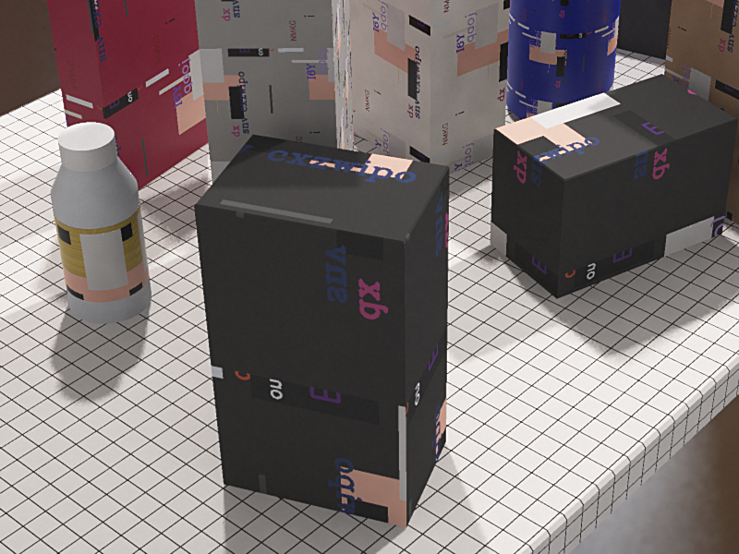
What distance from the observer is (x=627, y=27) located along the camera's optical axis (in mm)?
1085

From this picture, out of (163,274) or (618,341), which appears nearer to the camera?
(618,341)

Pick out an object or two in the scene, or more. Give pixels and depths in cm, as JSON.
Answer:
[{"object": "bottle", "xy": [99, 227], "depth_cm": 80.0}]

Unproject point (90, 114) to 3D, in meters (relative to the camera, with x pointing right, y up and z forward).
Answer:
(-0.170, 0.099, 0.907)

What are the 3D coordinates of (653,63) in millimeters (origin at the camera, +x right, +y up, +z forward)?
(206, 155, 1078)

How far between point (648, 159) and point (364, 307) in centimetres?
26.1

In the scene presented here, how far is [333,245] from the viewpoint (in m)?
0.620

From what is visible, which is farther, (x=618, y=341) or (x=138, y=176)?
(x=138, y=176)

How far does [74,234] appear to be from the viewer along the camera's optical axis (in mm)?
804

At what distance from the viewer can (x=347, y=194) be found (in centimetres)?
63.7

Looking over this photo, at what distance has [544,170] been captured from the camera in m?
0.814

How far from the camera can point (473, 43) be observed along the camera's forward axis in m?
0.916

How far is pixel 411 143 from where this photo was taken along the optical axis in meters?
0.952

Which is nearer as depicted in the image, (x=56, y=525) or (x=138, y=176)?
(x=56, y=525)

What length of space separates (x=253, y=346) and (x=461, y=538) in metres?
0.134

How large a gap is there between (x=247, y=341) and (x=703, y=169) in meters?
0.324

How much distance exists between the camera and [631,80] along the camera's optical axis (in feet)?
3.469

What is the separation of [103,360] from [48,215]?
156mm
